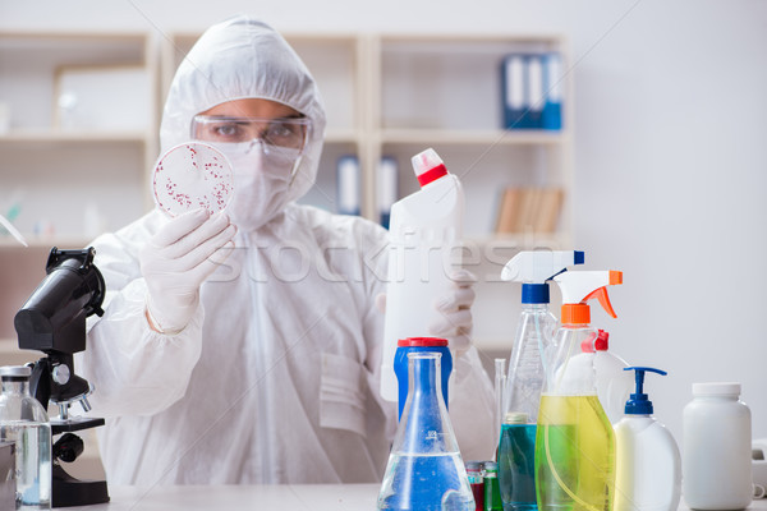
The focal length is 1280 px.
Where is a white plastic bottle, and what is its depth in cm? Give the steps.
Location: (419, 258)
Endpoints: (386, 399), (440, 159)
Span in the image = sqrt((440 - 386)**2 + (399 - 159)**2) = 246 px
Physical span ~ 28.4 cm
Distance = focal length * physical span / span in the image = 1280 * 28.4 / 246 = 147.8 cm
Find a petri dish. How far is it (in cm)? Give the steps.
Location: (192, 179)
Endpoints: (152, 183), (233, 175)
Span in the image = sqrt((233 - 152)**2 + (183 - 175)**2) = 81 px
Physical span ~ 10.0 cm
Distance = focal length * physical span / span in the image = 1280 * 10.0 / 81 = 158.0 cm
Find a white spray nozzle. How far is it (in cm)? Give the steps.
Location: (540, 265)
Endpoints: (501, 274), (583, 256)
Span in the image = sqrt((583 - 501)**2 + (274 - 256)**2) = 84 px
Physical span ~ 8.5 cm
Distance = focal length * physical span / span in the image = 1280 * 8.5 / 84 = 129.5 cm
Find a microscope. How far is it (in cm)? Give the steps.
Location: (58, 364)
Endpoints: (55, 247), (68, 505)
Span in the image = sqrt((68 - 55)**2 + (505 - 247)**2) = 258 px
Physical span ~ 27.8 cm
Distance = focal length * physical span / span in the image = 1280 * 27.8 / 258 = 137.9 cm
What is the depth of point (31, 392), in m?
1.354
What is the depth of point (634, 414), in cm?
124.6
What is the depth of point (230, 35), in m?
1.886
